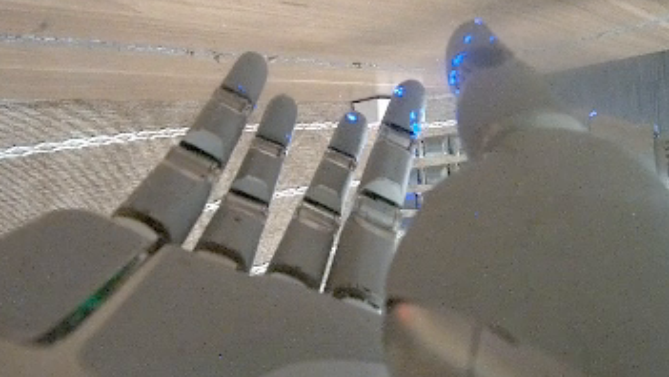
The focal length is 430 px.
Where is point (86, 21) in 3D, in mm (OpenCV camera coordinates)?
(-158, -98, 263)

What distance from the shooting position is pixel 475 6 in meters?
0.315

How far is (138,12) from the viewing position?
0.851 ft

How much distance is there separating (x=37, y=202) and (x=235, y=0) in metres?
0.399

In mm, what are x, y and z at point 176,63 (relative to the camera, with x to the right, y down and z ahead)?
(-149, -109, 394)

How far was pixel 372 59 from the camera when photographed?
461 mm

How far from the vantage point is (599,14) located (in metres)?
0.372

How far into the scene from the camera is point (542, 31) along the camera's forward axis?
0.406m

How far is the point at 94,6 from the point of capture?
0.243 metres

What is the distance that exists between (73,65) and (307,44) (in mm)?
207

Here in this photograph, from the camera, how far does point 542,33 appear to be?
413mm

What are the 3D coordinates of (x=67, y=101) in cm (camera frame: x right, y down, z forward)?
(-33.1, -10.0, 51.5)

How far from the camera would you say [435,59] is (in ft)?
1.618

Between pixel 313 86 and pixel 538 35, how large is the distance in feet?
0.927

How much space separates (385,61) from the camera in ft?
1.565
